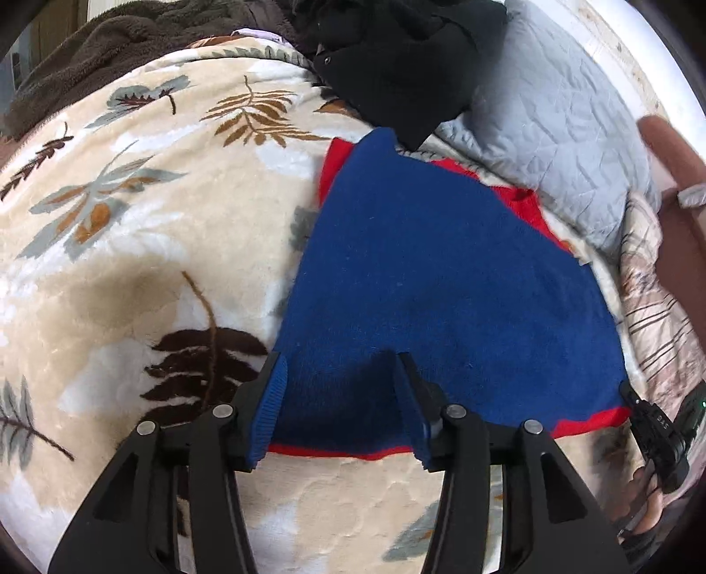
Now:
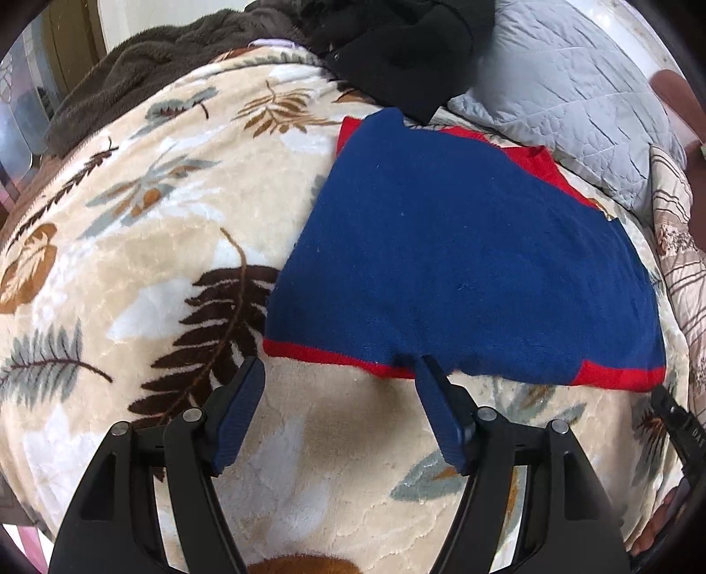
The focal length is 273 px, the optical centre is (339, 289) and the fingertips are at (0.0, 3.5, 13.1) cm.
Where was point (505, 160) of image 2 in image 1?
[493, 200]
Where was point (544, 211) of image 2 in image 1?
[528, 260]
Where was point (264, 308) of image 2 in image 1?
[241, 382]
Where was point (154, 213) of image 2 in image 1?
[102, 244]
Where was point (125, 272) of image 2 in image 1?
[71, 328]
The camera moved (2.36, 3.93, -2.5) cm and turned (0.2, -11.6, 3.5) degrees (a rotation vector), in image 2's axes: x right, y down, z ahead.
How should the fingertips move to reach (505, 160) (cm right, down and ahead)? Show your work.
Same point in image 1: (493, 200)
Lens distortion: too large to triangulate
Estimated depth ≈ 22.0 cm
Right of the camera ≈ 17.2 cm
Down from the camera ≈ -13.4 cm
From the fingertips = (right, down, depth) − fingertips = (17.2, -13.4, 22.0) − (0.0, 3.5, 13.1) = (17.2, -16.9, 8.9) cm
Between the fingers? no
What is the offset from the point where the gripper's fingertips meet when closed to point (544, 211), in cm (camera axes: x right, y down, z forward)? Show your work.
Same point in image 1: (528, 260)
Lens distortion: too large to triangulate
Estimated depth ≈ 18.1 cm
Right of the camera ≈ 17.9 cm
Down from the camera ≈ -6.8 cm
From the fingertips = (right, down, depth) − fingertips = (17.9, -6.8, 18.1) − (0.0, 3.5, 13.1) = (17.9, -10.3, 5.0) cm
Between the fingers? no
